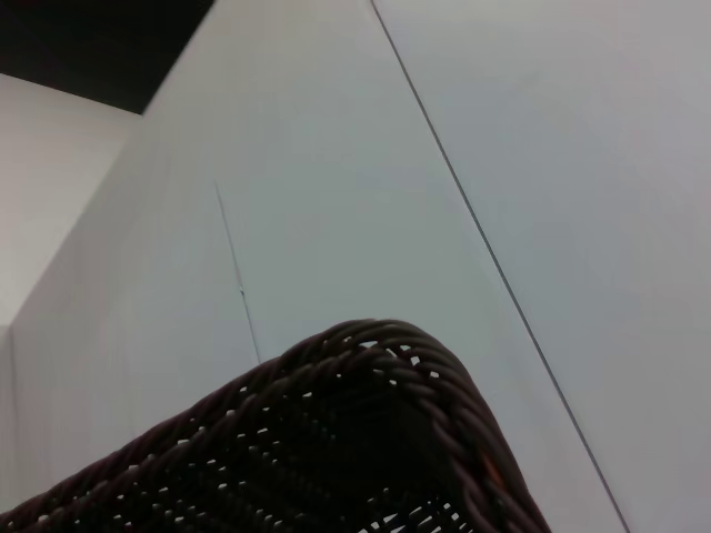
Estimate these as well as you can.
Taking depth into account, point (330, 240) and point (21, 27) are 181.0 cm apart.
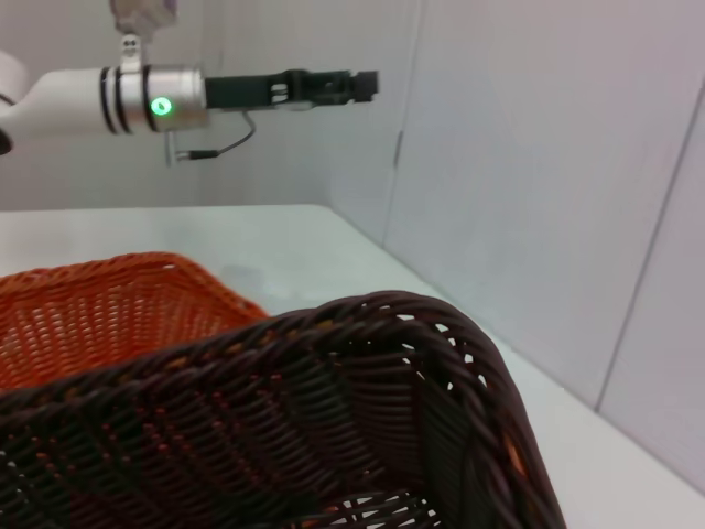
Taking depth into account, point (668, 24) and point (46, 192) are 116.3 cm apart.
